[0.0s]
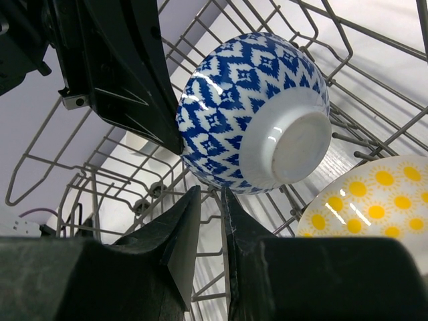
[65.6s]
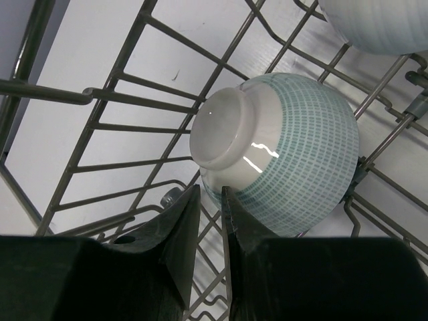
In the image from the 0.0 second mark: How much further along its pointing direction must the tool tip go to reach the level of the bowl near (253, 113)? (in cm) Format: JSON {"result_cm": 3.1}
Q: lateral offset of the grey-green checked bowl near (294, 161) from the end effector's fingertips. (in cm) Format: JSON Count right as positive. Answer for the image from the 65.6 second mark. {"right_cm": 4.3}
